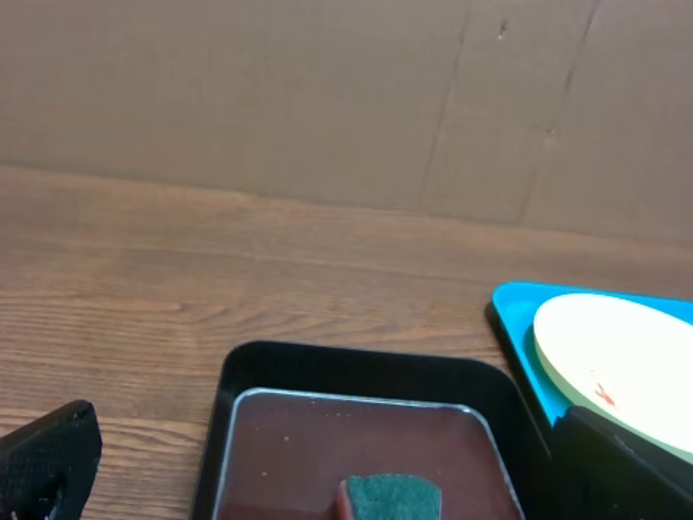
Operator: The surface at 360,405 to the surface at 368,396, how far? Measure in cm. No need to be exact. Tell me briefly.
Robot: From the surface at 360,405 to the surface at 368,396 it is 1 centimetre.
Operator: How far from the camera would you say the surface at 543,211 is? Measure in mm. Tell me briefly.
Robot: From the lens, the surface at 543,211 is about 658 millimetres away.
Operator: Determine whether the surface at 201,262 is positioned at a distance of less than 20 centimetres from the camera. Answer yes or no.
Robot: no
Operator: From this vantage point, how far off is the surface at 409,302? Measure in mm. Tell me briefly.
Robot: The surface at 409,302 sits 452 millimetres from the camera.
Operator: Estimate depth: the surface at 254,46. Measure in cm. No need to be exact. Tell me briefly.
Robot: Looking through the camera, the surface at 254,46 is about 53 centimetres away.
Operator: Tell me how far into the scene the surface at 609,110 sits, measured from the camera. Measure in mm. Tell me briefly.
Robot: The distance from the camera to the surface at 609,110 is 594 millimetres.
